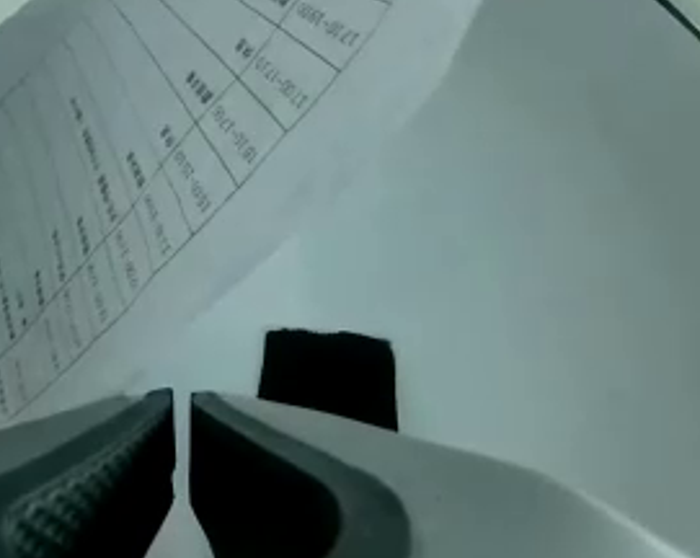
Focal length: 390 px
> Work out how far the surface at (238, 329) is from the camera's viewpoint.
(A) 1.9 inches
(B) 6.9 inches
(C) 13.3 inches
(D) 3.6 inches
B
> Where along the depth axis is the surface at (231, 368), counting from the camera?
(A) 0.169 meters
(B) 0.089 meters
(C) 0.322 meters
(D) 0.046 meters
A
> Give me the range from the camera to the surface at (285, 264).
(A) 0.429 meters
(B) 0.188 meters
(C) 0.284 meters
B
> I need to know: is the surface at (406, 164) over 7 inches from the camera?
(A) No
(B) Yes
B
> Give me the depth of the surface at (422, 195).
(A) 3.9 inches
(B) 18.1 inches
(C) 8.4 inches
C
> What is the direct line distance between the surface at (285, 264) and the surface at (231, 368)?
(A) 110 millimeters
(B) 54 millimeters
B
